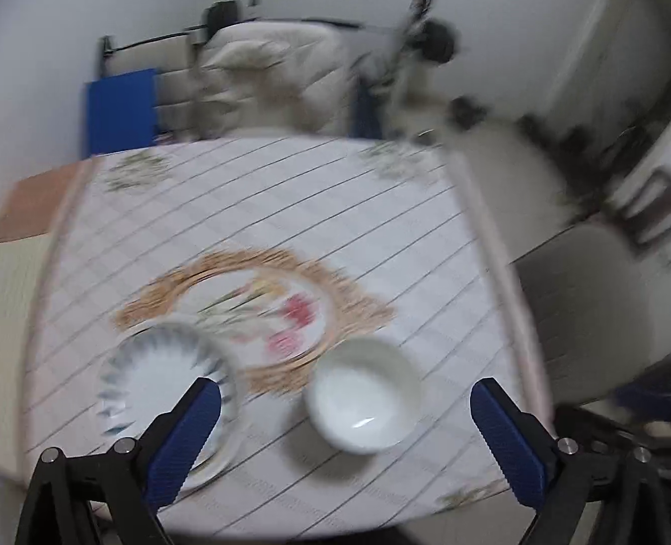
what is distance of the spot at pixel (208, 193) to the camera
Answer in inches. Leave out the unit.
20
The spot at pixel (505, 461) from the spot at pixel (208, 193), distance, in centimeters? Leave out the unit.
55
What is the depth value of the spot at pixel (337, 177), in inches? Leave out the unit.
22
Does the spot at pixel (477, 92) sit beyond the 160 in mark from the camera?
no
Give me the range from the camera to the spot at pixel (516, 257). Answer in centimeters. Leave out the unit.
151
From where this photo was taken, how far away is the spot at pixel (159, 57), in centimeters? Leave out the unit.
80
